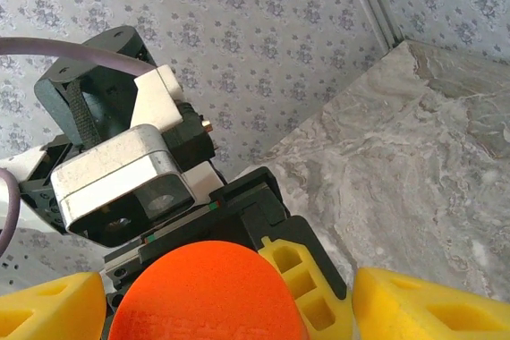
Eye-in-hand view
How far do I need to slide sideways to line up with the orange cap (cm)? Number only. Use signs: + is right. -0.4
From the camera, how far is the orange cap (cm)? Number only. 8.6
